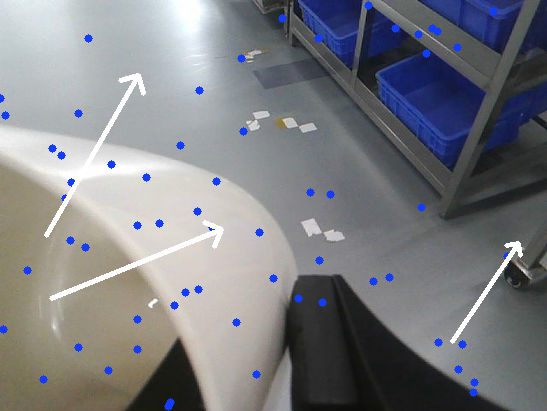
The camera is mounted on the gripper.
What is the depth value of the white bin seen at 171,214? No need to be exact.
0.1 m.
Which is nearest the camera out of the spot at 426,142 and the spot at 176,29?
The spot at 426,142.
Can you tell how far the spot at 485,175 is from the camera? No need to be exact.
1.3 m.
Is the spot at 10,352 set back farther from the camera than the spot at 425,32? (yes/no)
No.
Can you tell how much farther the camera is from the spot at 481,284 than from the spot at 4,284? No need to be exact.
1.0 m.
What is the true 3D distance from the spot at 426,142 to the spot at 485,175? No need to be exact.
0.2 m.
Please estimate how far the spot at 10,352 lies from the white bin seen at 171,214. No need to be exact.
0.1 m.
